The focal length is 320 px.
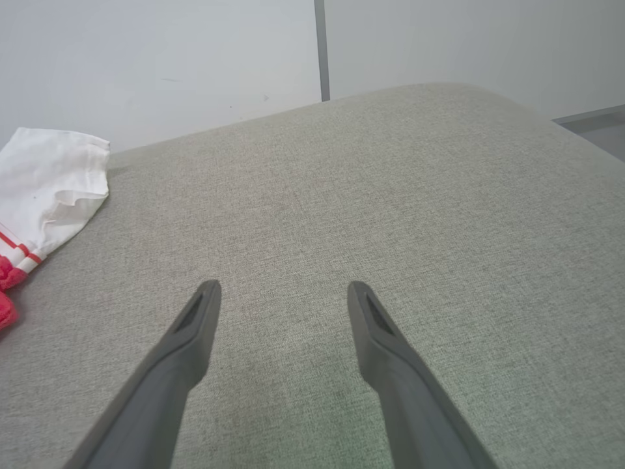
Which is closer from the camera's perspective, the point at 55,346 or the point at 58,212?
the point at 55,346

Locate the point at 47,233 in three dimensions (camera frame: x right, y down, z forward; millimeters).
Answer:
(-203, -1, 228)

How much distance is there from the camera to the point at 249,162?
292mm

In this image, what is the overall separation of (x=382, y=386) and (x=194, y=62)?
551 mm

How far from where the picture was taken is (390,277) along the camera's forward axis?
19.4 centimetres

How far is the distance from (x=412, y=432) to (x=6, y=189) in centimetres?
30.5

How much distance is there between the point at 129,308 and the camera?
186 mm

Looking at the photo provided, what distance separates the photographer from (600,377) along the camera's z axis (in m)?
0.148

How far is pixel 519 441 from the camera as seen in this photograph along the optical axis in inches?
5.28

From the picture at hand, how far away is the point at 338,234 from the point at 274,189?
7.0 cm

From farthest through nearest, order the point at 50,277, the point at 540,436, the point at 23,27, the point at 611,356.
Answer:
1. the point at 23,27
2. the point at 50,277
3. the point at 611,356
4. the point at 540,436

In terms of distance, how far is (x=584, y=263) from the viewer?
194 millimetres

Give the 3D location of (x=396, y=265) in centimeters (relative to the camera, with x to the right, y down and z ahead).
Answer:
(4.9, 1.8, 19.9)

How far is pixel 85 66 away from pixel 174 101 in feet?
0.442

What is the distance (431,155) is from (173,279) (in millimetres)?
227

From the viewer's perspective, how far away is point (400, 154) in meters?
0.284

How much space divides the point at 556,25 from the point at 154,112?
0.854 meters

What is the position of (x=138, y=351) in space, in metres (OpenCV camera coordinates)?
(-0.095, 0.064, 0.168)

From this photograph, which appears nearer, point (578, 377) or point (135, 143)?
point (578, 377)

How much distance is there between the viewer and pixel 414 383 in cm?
7.5

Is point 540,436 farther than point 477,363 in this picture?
No

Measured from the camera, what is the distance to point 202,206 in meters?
0.247

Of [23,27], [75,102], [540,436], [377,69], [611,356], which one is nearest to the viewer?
[540,436]
